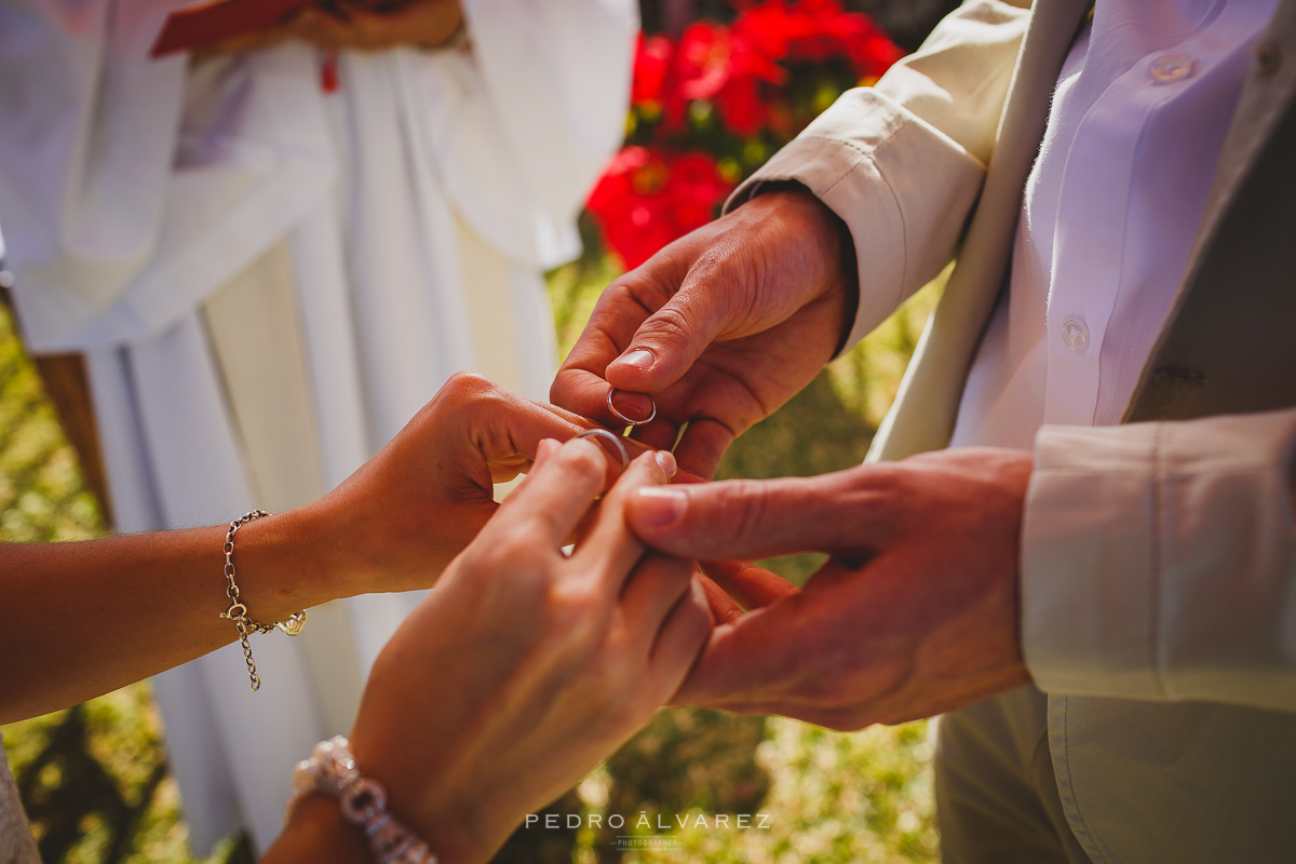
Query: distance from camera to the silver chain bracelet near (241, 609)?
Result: Measured from the camera, the silver chain bracelet near (241, 609) is 37.9 cm away.
